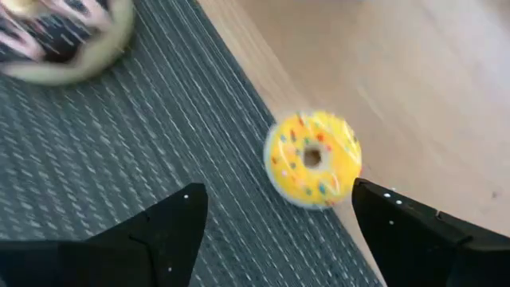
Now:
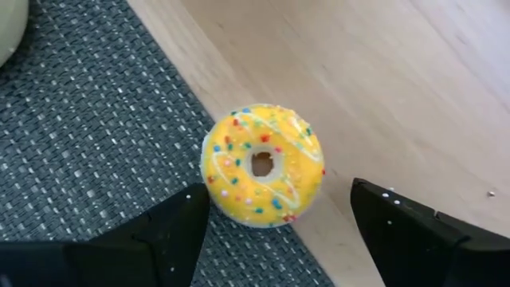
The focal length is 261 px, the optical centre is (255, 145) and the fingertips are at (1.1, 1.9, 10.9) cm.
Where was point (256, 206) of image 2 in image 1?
[307, 189]
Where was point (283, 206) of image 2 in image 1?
[327, 192]
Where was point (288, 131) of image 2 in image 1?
[339, 135]
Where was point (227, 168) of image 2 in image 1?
[289, 154]
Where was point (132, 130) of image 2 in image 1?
[207, 120]
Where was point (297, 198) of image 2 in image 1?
[338, 188]
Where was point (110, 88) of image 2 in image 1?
[191, 85]
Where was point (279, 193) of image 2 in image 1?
[325, 181]
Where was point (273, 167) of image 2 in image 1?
[321, 161]
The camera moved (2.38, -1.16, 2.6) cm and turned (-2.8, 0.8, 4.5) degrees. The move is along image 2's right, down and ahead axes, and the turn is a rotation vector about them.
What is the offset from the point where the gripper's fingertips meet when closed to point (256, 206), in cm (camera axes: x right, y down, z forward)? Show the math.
In image 1: (307, 189)
Lens distortion: small
With the camera's turn undone = (307, 189) rotated by (2.8, -0.8, -4.5) degrees = (306, 172)
Shift in x = 306 − 256 = 50 px
Pixels from centre = 306 − 255 = 51 px
Depth = (focal length × move right − pixels from centre × move ahead) / shift = (261 × 2.38 − 51 × 2.6) / 50 = (621.18 − 132.6) / 50 = 488.58 / 50 = 9.8 cm
Right of the camera = (x − centre x) × depth / focal length = (256 − 255) × 9.8 / 261 = 0.0 cm
Down from the camera = (y − centre y) × depth / focal length = (206 − 145) × 9.8 / 261 = 2.3 cm
From the fingertips = (right, down, depth) − fingertips = (0.0, 2.3, 9.8) − (1.1, 1.9, 10.9) = (-1.1, 0.4, -1.1) cm
Between the fingers? yes
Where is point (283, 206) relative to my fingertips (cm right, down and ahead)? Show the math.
In image 1: (327, 192)
Lens distortion: small
With the camera's turn undone = (327, 192) rotated by (2.8, -0.8, -4.5) degrees = (326, 173)
Shift in x = 326 − 283 = 43 px
Pixels from centre = 326 − 255 = 71 px
Depth = (focal length × move right − pixels from centre × move ahead) / shift = (261 × 2.38 − 71 × 2.6) / 43 = (621.18 − 184.6) / 43 = 436.58 / 43 = 10.2 cm
Right of the camera = (x − centre x) × depth / focal length = (283 − 255) × 10.2 / 261 = 1.1 cm
Down from the camera = (y − centre y) × depth / focal length = (206 − 145) × 10.2 / 261 = 2.4 cm
From the fingertips = (right, down, depth) − fingertips = (1.1, 2.4, 10.2) − (1.1, 1.9, 10.9) = (0.0, 0.5, -0.7) cm
Between the fingers? yes
